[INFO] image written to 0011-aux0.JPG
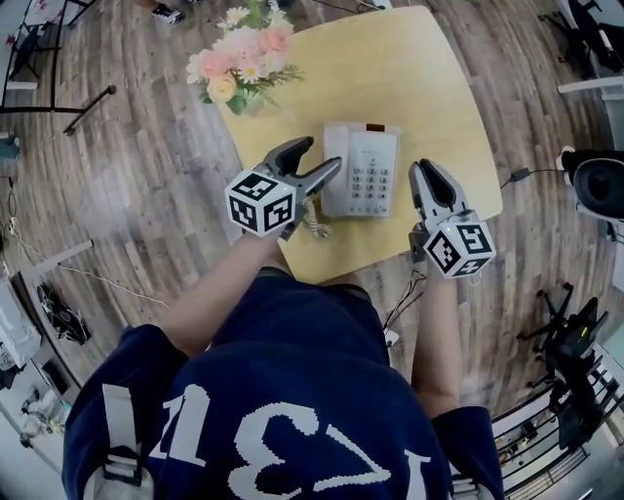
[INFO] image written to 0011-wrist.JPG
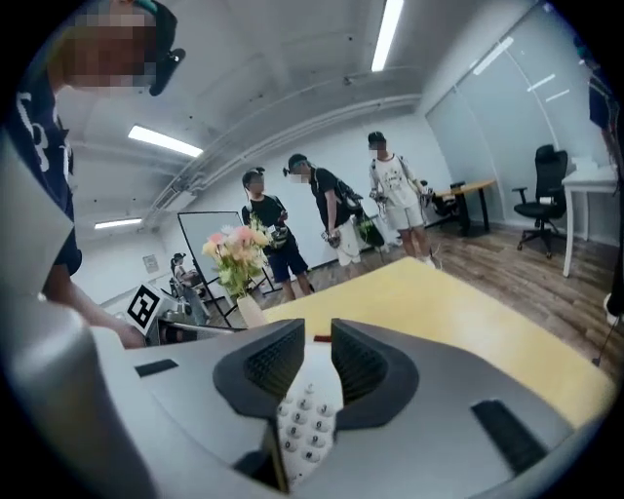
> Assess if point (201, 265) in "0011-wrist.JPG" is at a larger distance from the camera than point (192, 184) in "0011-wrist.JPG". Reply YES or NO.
NO
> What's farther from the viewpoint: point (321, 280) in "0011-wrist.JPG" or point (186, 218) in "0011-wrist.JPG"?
point (321, 280) in "0011-wrist.JPG"
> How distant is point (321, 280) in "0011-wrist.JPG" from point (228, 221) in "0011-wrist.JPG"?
2.00 meters
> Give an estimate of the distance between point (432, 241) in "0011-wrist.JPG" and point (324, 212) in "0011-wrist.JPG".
2.21 meters
